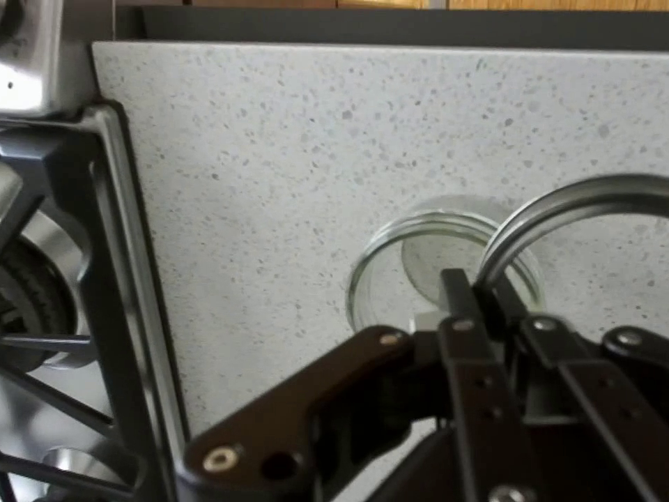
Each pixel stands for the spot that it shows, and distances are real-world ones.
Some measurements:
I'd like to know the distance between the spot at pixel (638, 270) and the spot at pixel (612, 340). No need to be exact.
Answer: ~15 cm
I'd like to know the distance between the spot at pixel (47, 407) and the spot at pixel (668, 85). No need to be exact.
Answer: ~51 cm
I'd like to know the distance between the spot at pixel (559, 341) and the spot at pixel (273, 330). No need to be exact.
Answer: ~23 cm
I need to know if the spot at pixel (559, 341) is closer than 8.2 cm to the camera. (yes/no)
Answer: no
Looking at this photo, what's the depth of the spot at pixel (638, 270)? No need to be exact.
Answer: ~24 cm
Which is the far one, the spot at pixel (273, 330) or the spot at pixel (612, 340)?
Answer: the spot at pixel (273, 330)
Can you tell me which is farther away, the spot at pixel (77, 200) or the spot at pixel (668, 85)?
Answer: the spot at pixel (77, 200)
